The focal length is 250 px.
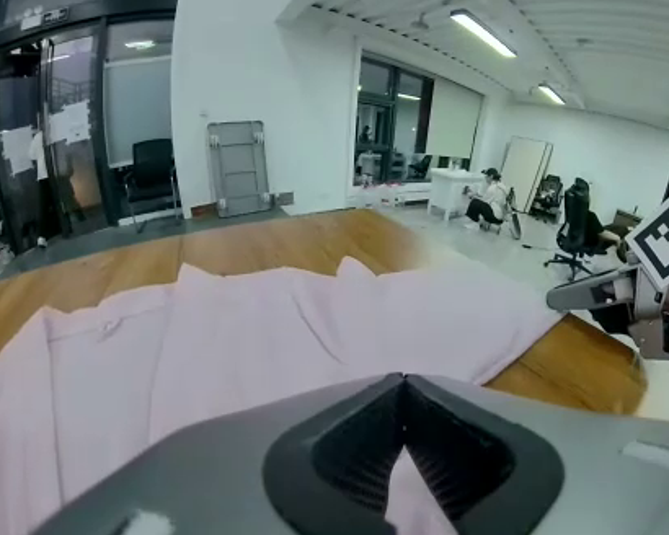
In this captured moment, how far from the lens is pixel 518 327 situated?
0.216m

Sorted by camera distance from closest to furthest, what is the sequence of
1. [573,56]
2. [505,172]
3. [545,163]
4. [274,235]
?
[274,235]
[573,56]
[545,163]
[505,172]

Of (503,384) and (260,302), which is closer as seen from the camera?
(503,384)

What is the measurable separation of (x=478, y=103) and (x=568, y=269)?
4.398 metres

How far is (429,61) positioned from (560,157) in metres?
3.645

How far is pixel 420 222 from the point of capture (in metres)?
3.627

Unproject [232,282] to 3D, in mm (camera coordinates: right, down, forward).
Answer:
(-121, 19, 295)

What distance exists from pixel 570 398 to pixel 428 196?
4826mm

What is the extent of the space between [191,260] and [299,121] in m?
3.289

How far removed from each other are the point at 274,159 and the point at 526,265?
3.560m

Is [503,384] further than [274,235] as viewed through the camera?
No

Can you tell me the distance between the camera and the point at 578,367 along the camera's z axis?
159 millimetres

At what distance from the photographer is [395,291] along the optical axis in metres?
0.285

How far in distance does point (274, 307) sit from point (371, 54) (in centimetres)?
434.8

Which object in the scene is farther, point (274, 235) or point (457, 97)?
point (457, 97)

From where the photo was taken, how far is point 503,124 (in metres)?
4.518

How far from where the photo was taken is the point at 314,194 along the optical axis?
3.606 meters

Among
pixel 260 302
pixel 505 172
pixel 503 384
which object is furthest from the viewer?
pixel 505 172

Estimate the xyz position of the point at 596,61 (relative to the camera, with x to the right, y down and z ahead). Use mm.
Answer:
(3205, -2783, 1395)

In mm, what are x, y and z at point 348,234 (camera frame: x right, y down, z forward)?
(25, -63, 465)

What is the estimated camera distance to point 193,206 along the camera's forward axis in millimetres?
2949

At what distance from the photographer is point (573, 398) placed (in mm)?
135

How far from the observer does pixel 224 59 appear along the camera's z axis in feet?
7.604
